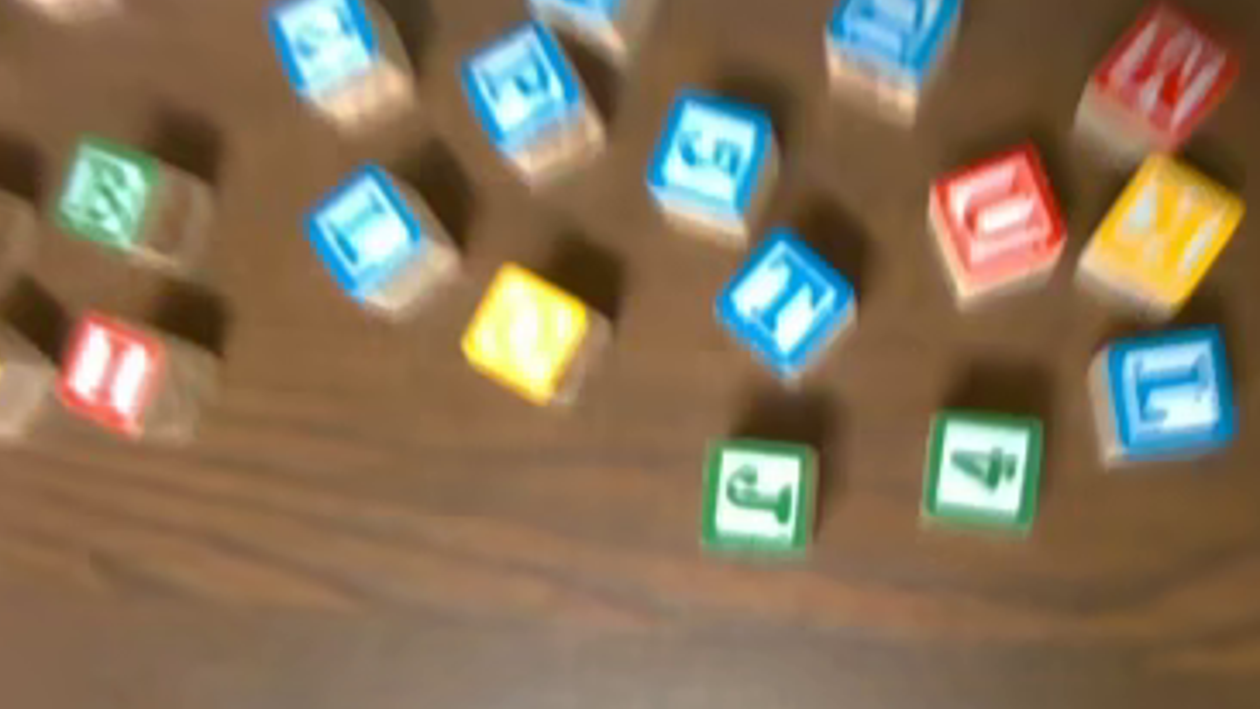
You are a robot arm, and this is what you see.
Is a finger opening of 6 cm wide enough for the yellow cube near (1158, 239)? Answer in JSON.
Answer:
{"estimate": true}
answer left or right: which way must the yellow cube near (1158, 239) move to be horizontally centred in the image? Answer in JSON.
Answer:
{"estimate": "left"}
